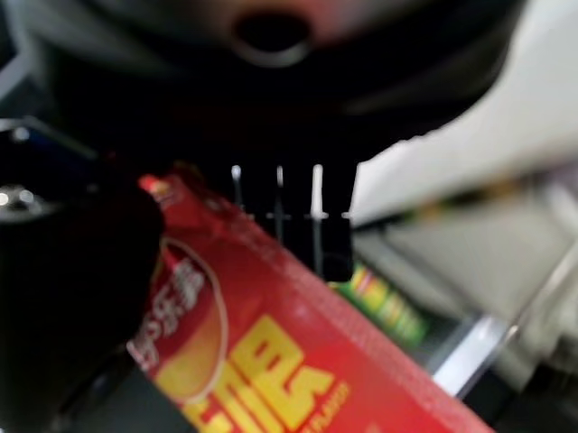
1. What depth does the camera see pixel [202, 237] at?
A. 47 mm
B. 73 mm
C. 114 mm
B
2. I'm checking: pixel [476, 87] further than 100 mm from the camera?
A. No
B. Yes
A
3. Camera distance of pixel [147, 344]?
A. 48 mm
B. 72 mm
B
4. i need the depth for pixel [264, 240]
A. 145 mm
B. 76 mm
B
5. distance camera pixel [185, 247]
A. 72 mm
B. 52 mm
A
